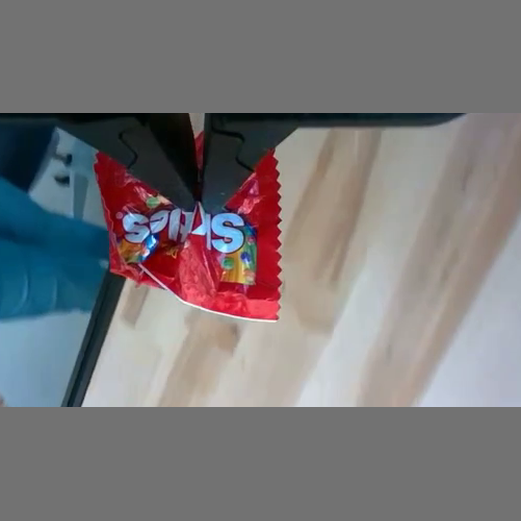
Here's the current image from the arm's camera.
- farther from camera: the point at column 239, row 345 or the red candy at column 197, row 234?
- the point at column 239, row 345
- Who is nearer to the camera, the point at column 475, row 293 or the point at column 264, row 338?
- the point at column 475, row 293
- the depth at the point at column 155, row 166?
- 7.2cm
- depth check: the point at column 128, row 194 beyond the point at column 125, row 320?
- no
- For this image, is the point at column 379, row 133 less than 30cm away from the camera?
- yes
